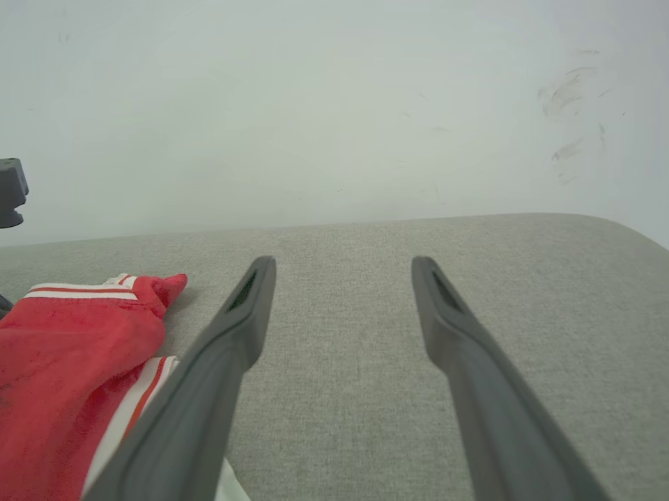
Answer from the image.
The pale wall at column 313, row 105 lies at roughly 514 mm from the camera.
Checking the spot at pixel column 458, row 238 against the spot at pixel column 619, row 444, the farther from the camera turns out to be the spot at pixel column 458, row 238.
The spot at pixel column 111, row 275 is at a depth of 341 mm.
